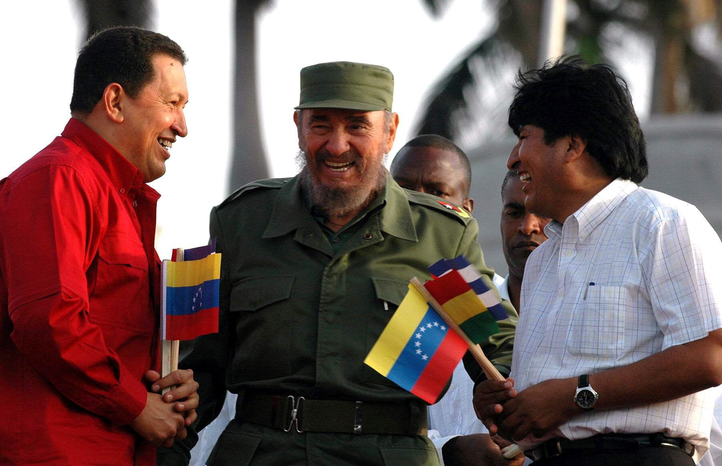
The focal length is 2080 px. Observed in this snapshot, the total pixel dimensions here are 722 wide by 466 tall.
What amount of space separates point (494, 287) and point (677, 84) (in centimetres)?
4059

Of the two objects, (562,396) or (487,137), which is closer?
(562,396)

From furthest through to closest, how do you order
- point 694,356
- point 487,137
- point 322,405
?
point 487,137 > point 322,405 > point 694,356

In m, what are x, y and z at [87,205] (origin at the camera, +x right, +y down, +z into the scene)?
(-0.93, -0.09, 7.11)

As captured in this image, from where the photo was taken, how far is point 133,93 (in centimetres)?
773

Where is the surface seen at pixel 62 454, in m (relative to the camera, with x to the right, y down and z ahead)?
(-0.97, 0.72, 6.78)

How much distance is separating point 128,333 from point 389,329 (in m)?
0.93

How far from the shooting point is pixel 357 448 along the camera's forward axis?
777 centimetres

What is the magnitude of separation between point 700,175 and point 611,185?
19625mm

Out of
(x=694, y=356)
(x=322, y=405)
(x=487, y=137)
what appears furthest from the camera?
(x=487, y=137)

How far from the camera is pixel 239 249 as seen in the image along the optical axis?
847cm

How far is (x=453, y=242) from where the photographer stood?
8.53 metres

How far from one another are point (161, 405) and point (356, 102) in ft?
6.10

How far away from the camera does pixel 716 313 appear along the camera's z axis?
21.4ft

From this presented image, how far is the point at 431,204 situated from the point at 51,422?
8.09 feet

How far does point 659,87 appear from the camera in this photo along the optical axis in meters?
46.1

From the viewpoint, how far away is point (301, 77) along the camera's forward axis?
29.3 feet

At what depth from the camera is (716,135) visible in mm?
26781

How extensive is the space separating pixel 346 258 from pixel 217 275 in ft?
2.61

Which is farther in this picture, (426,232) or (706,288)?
(426,232)

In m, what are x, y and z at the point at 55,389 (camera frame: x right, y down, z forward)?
(-1.02, 0.52, 6.94)

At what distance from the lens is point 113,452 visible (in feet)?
23.2

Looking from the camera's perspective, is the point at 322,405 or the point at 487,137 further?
the point at 487,137
